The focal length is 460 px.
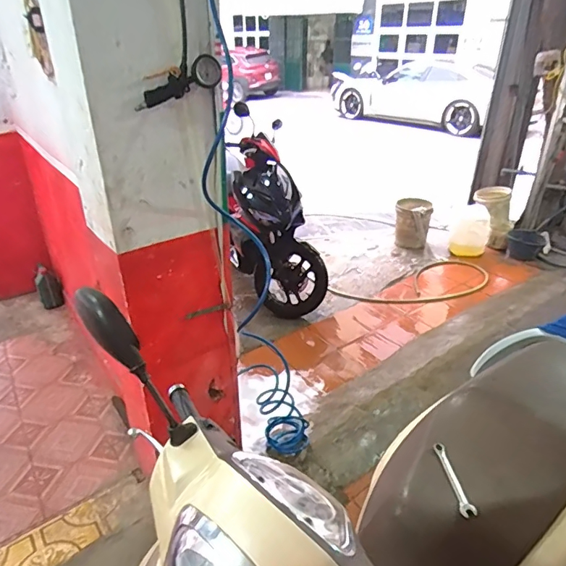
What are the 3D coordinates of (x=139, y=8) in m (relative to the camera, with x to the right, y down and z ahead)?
(-0.317, -0.606, 1.007)

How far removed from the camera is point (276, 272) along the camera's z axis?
114.75 inches

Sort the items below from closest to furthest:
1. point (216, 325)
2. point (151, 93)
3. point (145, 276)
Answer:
1. point (151, 93)
2. point (145, 276)
3. point (216, 325)

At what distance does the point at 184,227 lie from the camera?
128.9 cm

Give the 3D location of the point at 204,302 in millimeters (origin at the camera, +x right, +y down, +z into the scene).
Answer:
(-249, 61, 1450)

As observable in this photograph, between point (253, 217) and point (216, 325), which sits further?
point (253, 217)

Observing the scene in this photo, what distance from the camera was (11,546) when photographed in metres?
1.569

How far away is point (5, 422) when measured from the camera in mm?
2089

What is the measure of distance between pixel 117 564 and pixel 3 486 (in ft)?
2.045

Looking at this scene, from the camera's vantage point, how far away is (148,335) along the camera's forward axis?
1388 mm

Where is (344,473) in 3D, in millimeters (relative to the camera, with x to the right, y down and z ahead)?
(262, 808, 1935)

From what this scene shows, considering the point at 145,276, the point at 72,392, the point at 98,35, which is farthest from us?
the point at 72,392

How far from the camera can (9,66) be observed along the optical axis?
7.389ft

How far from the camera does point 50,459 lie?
191.4 cm

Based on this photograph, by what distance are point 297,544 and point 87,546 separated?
1.375 m

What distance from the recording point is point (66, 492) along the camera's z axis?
1784 mm

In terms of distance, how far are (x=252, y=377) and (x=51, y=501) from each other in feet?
3.522

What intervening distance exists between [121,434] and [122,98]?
4.929 ft

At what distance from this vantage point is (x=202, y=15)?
1100 millimetres

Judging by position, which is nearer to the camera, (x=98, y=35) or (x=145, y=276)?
(x=98, y=35)

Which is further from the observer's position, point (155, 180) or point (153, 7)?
point (155, 180)

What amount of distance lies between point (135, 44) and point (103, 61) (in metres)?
0.085

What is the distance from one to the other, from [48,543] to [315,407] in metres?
1.212
